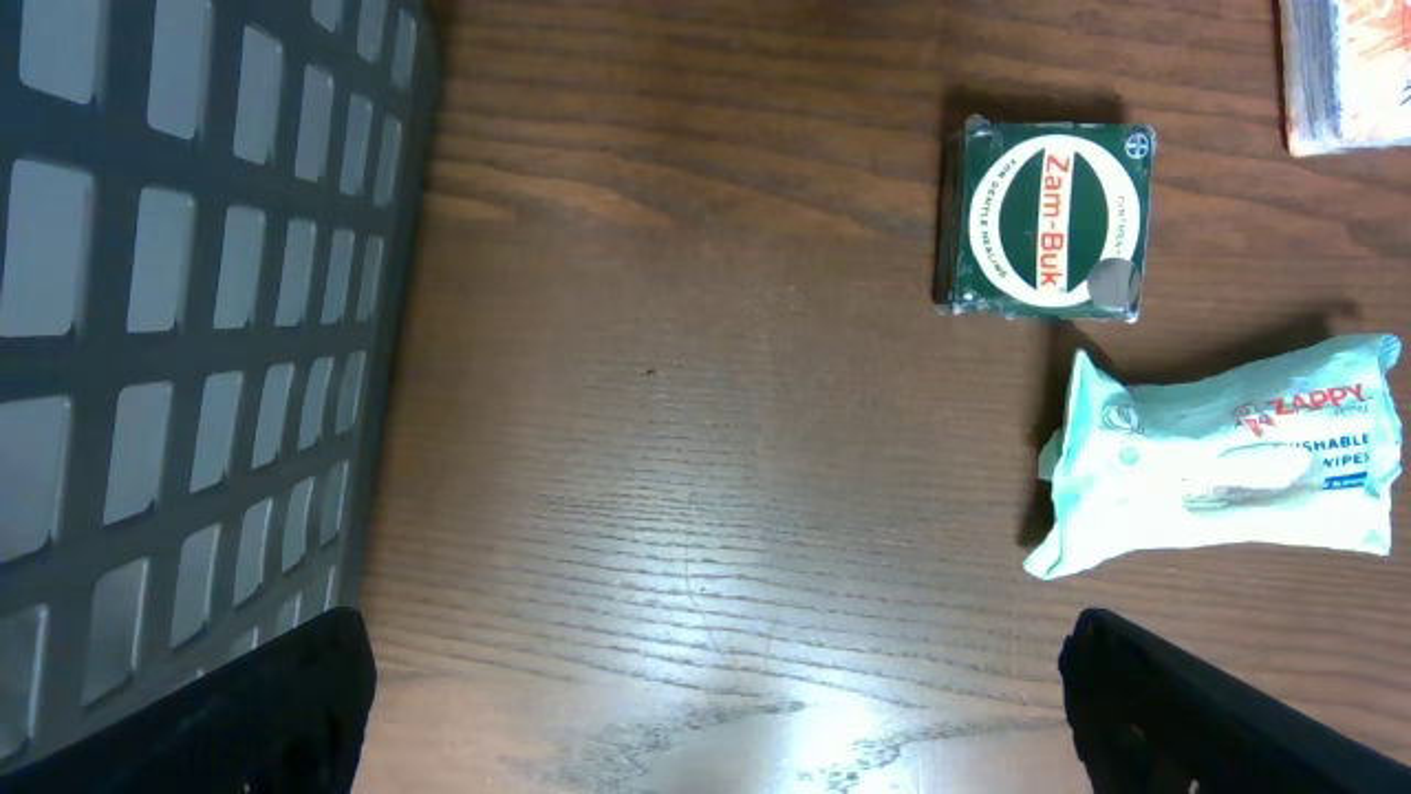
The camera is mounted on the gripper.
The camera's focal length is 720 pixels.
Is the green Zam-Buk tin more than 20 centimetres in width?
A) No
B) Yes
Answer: A
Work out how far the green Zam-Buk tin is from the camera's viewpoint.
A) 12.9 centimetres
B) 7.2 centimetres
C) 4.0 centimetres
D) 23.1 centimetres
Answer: D
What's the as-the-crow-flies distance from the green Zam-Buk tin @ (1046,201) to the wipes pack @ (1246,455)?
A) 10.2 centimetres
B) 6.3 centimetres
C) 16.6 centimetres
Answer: A
